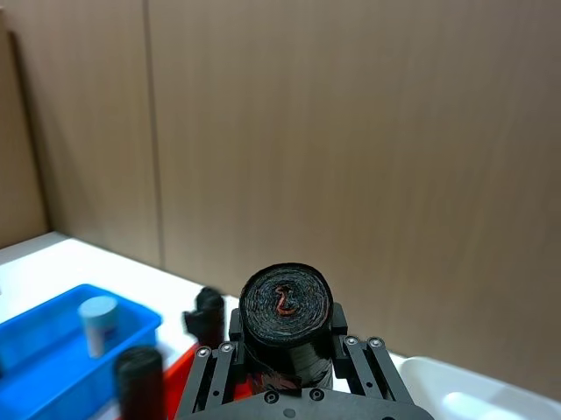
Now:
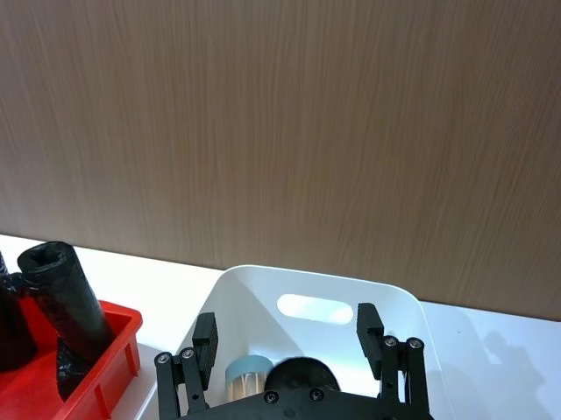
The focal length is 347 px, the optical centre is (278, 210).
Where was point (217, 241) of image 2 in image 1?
[367, 318]
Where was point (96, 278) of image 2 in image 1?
hidden
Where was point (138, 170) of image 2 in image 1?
[308, 246]
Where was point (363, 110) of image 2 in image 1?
[540, 227]
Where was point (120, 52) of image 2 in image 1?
[316, 155]
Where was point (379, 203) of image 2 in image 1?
[546, 314]
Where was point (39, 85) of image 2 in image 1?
[243, 171]
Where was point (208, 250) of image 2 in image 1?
[356, 324]
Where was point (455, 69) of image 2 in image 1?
out of view
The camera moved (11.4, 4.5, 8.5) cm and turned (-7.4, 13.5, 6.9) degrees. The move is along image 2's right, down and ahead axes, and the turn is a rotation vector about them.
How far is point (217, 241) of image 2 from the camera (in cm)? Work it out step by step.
Match in image 1: (367, 318)
Lens distortion: small
Corrected for the turn = (367, 318) rotated by (7.4, -13.5, -6.9) degrees = (291, 262)
Parallax in x = 291 - 217 = 74 px
Pixels from centre = 291 - 278 = 13 px
Depth = (focal length · move right - pixels from centre · move ahead) / parallax = (347 · 11.4 - 13 · 8.5) / 74 = (3955.8 - 110.5) / 74 = 3845.3 / 74 = 52.0 cm
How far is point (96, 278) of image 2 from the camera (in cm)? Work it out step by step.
Match in image 1: hidden, so can't triangulate
Depth by eye ≈ 50.6 cm
